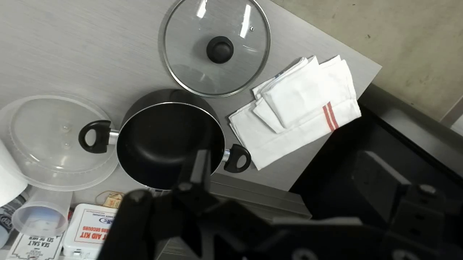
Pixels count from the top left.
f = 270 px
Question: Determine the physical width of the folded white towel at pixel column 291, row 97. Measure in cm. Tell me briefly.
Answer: The folded white towel at pixel column 291, row 97 measures 14.6 cm across.

